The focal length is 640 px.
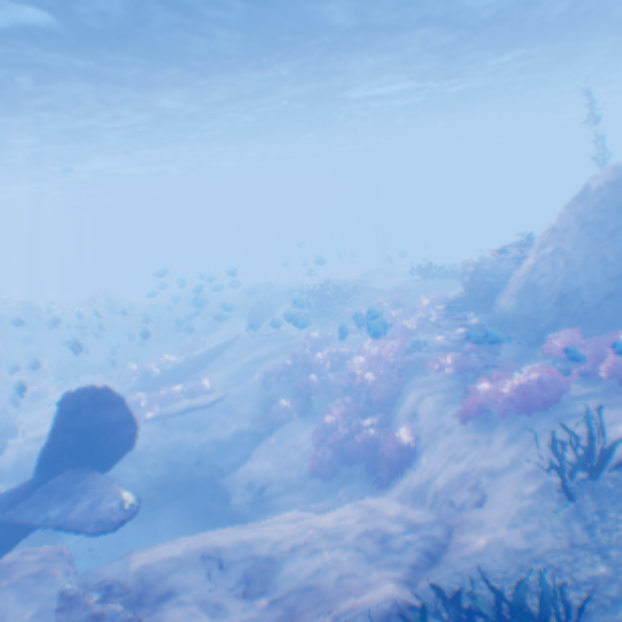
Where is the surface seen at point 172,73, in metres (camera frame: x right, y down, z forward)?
(-5.75, -9.87, 26.27)

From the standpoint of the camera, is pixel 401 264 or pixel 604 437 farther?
pixel 401 264

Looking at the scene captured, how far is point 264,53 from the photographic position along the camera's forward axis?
25277mm

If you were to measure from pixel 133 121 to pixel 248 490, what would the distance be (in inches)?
993

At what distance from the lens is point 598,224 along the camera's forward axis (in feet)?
54.8

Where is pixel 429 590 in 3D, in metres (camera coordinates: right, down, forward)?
(1.69, 3.97, 9.35)

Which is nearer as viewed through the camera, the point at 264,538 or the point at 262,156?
the point at 264,538

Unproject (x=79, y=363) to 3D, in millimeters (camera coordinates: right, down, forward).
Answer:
(-12653, 2780, 35389)

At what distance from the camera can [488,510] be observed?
1066 cm

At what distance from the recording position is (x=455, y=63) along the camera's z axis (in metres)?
32.7

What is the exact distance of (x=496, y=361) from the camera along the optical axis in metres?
16.2

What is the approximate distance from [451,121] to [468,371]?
4698 centimetres

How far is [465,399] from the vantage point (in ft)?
47.3

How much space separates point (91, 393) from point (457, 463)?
7.16 meters

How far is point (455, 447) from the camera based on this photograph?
1344 cm

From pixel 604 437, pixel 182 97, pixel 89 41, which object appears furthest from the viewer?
pixel 182 97

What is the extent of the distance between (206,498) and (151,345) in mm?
18240

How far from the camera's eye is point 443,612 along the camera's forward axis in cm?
877

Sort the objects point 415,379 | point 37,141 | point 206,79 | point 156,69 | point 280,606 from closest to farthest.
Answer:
point 280,606
point 415,379
point 156,69
point 206,79
point 37,141

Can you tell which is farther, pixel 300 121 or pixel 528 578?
pixel 300 121

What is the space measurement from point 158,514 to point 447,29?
21186 mm

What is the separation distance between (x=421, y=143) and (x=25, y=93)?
188 ft

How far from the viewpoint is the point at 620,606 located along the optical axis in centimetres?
754
